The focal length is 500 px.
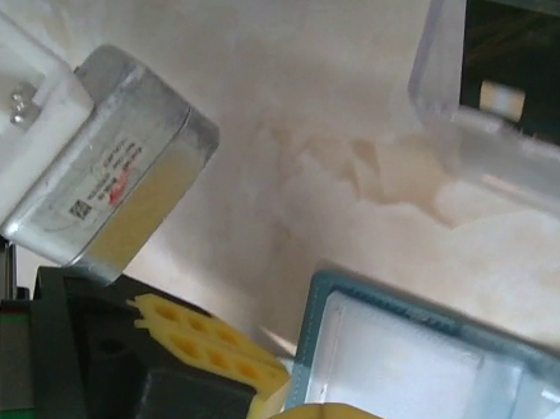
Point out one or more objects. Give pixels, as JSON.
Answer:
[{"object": "clear plastic box", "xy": [551, 177]}]

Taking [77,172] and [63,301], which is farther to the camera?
[63,301]

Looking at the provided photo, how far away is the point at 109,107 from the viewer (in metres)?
0.10

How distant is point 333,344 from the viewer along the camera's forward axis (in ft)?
0.59

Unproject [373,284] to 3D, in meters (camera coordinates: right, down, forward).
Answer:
(0.034, 0.027, 0.178)

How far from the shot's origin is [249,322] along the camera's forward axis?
21.4 cm

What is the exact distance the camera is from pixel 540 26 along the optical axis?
0.332 ft

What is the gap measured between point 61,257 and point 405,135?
11.2 centimetres

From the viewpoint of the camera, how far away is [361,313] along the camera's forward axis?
0.565 feet

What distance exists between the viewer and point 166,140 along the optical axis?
101 millimetres

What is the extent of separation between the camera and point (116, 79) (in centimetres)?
9.8

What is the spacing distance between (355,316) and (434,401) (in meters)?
0.04

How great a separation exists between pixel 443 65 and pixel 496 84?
0.04m

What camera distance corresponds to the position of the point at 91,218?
10.3 cm

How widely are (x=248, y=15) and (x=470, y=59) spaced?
0.11m

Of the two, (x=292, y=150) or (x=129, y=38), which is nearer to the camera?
(x=292, y=150)

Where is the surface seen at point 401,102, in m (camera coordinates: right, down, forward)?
(0.041, -0.036, 0.167)

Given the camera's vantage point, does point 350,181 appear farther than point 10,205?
Yes
